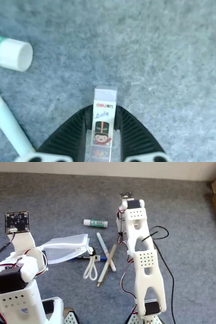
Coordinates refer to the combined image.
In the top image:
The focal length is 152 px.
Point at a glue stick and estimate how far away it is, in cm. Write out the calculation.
Position in the image: (15, 54)
Opposite edges: (11, 69), (17, 40)
Span in the image = √((17 − 11)² + (69 − 40)²) = 30 px
Actual span ≈ 2.0 cm
Depth = focal length × actual span ÷ span in the image = 152 × 2.0 ÷ 30 = 10.1 cm
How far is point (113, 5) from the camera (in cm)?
10.3
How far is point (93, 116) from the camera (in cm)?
11.1
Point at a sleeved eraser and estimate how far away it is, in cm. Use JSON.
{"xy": [105, 98], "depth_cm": 10.7}
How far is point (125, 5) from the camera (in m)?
0.10
